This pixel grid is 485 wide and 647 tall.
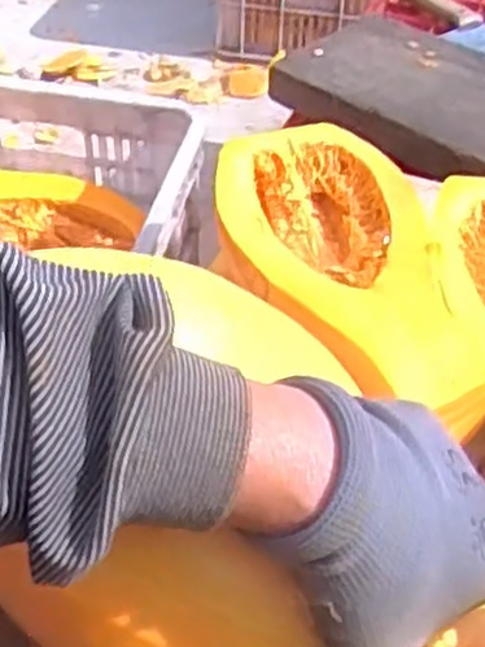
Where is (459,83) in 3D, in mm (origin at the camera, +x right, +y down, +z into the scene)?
(214, -236, 881)

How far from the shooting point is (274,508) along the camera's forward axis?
0.27 meters

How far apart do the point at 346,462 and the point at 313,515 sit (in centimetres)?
1.9

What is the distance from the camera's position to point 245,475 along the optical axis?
0.26 meters

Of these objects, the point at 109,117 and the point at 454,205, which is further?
the point at 109,117

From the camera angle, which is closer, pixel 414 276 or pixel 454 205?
pixel 414 276

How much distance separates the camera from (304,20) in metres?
1.71

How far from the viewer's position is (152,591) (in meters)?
0.31

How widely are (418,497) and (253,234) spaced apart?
0.31 metres

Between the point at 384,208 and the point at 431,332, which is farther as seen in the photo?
the point at 384,208

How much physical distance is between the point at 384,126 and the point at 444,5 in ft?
1.18

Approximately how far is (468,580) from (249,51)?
1.58 metres

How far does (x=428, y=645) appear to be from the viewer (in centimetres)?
31.4

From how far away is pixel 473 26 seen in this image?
1.07 metres

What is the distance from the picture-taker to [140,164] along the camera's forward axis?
97.0 centimetres

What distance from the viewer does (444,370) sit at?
1.593ft

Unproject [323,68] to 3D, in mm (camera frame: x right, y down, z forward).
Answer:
(79, -247, 874)

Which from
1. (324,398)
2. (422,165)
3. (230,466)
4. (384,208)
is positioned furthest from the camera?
(422,165)

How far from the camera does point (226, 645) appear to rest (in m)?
0.32

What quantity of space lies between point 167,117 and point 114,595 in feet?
2.26

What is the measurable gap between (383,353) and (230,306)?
5.88 inches

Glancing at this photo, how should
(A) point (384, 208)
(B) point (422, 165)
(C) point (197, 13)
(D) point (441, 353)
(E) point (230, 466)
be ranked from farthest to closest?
(C) point (197, 13)
(B) point (422, 165)
(A) point (384, 208)
(D) point (441, 353)
(E) point (230, 466)

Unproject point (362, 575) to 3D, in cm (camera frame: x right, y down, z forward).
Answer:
(3.7, 7.8, 27.6)
